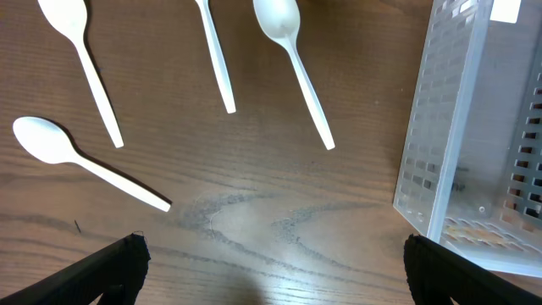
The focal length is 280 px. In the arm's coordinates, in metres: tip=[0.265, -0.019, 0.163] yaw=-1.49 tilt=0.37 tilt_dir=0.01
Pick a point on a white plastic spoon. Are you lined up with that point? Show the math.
White plastic spoon: at (40, 135)
Where the gripper would land: (267, 171)
Offset right in the picture ≈ -0.220 m
Offset up in the picture ≈ 0.035 m
Picture right, in the arm's axes = (cos(yaw), sin(yaw)) = (cos(-1.49), sin(-1.49)) = (0.081, -0.997)
Picture up, in the arm's axes = (-sin(yaw), cos(yaw)) = (0.997, 0.081)
Move = offset right × picture right + offset up × picture up = -0.220 × (0.081, -0.997) + 0.035 × (0.997, 0.081) = (0.017, 0.222) m
Target = tip + move = (0.265, -0.019) + (0.017, 0.222) = (0.282, 0.203) m
Length of the move = √(0.017² + 0.222²) = 0.223 m
Lined up (within 0.02 m)? 0.223 ≥ 0.02, so no
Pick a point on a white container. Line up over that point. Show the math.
White container: at (467, 199)
Where the gripper would land: (267, 171)
Offset right in the picture ≈ 0.200 m
Offset up in the picture ≈ -0.027 m
Picture right, in the arm's axes = (cos(yaw), sin(yaw)) = (cos(-1.49), sin(-1.49)) = (0.081, -0.997)
Picture up, in the arm's axes = (-sin(yaw), cos(yaw)) = (0.997, 0.081)
Move = offset right × picture right + offset up × picture up = 0.200 × (0.081, -0.997) + (-0.027) × (0.997, 0.081) = (-0.011, -0.202) m
Target = tip + move = (0.265, -0.019) + (-0.011, -0.202) = (0.254, -0.221) m
Length of the move = √((-0.011)² + (-0.202)²) = 0.202 m
Lined up before moving (within 0.02 m)? 0.202 ≥ 0.02, so no
